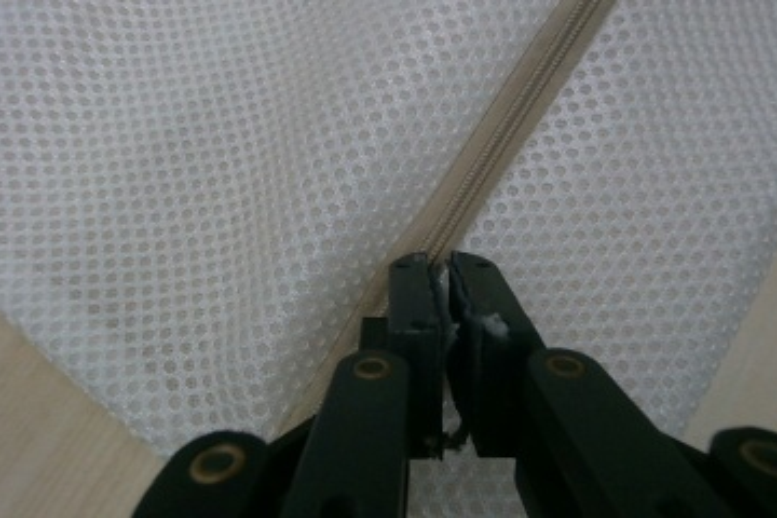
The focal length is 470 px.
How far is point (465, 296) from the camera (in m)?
0.086
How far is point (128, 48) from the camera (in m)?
0.118
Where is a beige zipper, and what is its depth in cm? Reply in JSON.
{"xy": [549, 59], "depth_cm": 10.6}
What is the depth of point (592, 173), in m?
0.105
